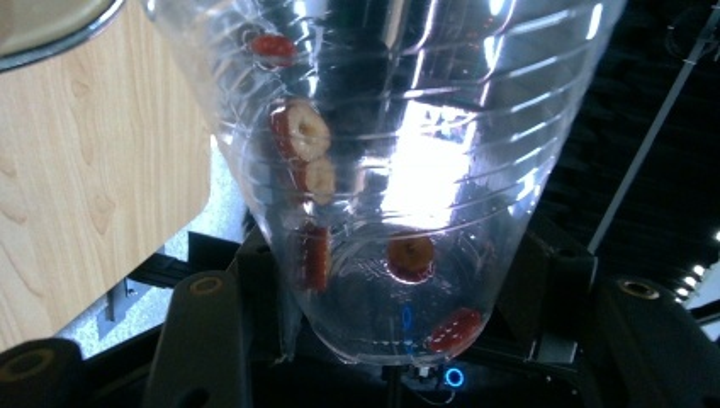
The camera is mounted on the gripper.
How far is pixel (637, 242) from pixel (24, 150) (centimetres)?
221.1 cm
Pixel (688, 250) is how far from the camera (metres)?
1.764 m
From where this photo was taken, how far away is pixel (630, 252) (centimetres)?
179.1 cm
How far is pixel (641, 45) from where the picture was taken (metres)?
1.652 m
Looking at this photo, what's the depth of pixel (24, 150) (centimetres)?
23.2 cm
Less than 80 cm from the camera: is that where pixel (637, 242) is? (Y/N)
N
